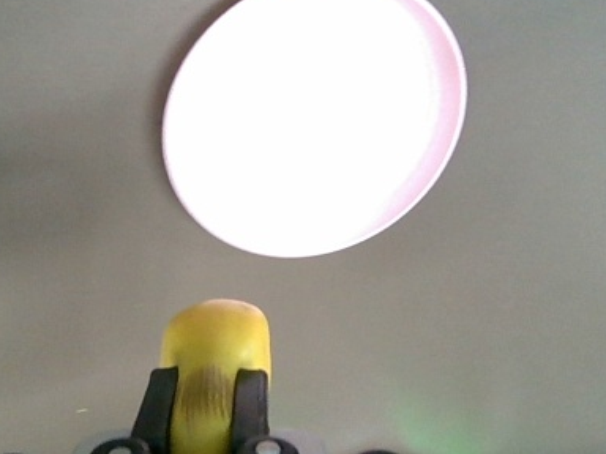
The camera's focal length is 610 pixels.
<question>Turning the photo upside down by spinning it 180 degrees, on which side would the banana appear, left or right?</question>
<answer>right</answer>
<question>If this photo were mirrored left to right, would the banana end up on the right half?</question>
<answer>yes</answer>
